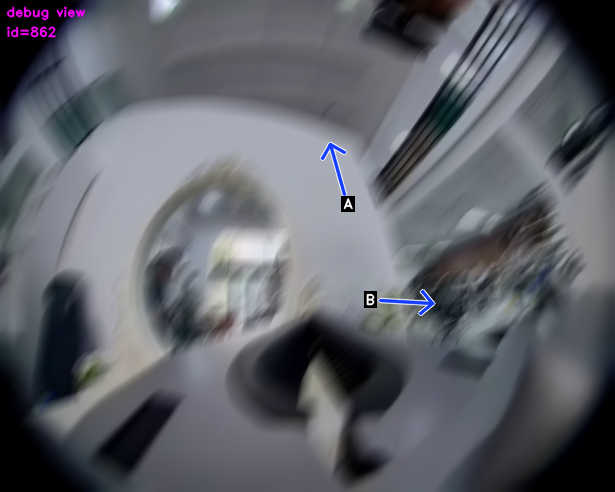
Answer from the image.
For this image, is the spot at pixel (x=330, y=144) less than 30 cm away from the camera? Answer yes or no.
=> no
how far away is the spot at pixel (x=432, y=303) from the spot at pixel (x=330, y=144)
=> About 445.4 cm apart.
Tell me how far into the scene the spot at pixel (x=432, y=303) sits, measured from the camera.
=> Estimated at 304.1 cm.
